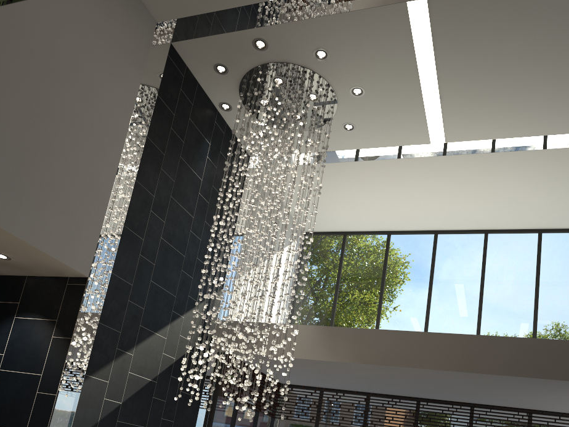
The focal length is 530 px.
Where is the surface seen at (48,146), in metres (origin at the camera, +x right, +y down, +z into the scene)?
(-2.13, -0.57, 5.07)

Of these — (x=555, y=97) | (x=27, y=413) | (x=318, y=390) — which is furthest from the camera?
(x=318, y=390)

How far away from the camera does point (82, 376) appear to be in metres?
5.13

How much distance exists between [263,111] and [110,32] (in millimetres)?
2396

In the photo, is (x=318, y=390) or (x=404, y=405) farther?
(x=318, y=390)

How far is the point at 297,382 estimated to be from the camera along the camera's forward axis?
9.09m

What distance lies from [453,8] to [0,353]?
575 cm

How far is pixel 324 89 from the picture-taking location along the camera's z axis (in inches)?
285

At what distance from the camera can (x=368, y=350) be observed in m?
6.94

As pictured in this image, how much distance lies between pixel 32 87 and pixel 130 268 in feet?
6.50

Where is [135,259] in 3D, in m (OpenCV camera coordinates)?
(-1.69, 0.51, 6.05)

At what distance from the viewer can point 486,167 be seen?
26.5 feet

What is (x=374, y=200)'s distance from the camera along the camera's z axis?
9.41 meters

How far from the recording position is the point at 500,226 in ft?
31.0

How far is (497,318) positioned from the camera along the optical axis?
346 inches

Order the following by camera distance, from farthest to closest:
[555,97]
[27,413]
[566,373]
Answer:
[555,97] > [566,373] > [27,413]

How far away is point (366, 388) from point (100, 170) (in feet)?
17.9

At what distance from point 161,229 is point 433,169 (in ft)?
13.8

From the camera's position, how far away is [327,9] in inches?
244

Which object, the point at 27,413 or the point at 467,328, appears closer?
the point at 27,413

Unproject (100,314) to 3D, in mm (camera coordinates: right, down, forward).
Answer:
(-1924, 1035, 5454)

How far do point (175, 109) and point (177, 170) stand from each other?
0.72 metres

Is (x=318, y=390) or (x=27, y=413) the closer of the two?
(x=27, y=413)
